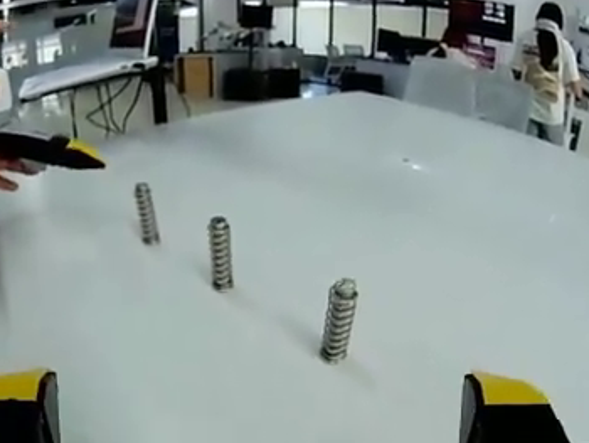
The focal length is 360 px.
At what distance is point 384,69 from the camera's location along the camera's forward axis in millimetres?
4761

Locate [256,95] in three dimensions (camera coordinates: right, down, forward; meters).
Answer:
(-0.544, -1.932, 5.203)

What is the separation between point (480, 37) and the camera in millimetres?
2805

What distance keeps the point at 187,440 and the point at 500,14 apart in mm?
3873

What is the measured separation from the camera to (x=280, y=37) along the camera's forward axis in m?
5.73

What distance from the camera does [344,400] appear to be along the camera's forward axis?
18.4 centimetres

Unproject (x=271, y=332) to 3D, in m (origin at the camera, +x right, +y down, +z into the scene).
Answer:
(-0.014, 0.074, 0.231)

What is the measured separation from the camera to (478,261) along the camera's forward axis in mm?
314

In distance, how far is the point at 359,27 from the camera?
524.0 cm

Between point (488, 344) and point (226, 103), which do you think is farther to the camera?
point (226, 103)

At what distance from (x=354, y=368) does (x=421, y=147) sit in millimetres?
544

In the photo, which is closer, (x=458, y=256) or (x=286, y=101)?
(x=458, y=256)

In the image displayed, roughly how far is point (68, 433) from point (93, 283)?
143mm

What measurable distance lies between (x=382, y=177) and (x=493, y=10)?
3459 millimetres

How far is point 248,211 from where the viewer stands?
0.39 m

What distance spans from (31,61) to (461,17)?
5.72m

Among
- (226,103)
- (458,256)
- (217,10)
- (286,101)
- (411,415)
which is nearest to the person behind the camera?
(411,415)

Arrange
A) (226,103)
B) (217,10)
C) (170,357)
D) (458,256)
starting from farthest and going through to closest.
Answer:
(217,10), (226,103), (458,256), (170,357)

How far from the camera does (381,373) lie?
20.2 centimetres

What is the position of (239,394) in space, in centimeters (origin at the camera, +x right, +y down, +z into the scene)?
(-2.9, 9.9, 18.4)

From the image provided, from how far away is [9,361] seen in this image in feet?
0.57

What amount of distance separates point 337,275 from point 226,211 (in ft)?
0.50

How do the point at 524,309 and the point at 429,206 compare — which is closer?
the point at 524,309
